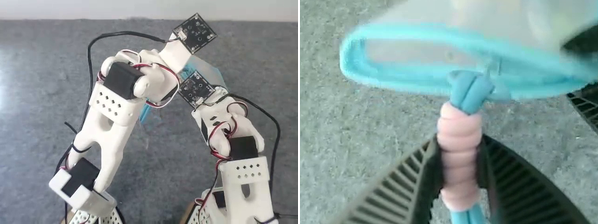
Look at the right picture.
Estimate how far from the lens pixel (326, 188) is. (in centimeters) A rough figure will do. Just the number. 37
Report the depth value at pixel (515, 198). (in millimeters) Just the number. 94
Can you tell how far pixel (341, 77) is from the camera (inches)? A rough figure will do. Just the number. 15
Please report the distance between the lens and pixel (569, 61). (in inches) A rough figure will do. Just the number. 7
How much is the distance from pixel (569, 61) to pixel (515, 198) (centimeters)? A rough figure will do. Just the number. 10
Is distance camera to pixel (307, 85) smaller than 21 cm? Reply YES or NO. NO.
